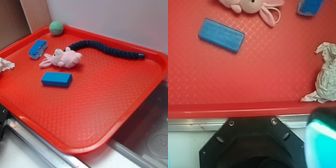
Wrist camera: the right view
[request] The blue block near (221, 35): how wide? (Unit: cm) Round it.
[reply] 3 centimetres
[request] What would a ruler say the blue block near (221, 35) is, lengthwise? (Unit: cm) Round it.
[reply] 7 centimetres
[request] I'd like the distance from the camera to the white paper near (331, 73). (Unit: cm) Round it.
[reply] 28 centimetres
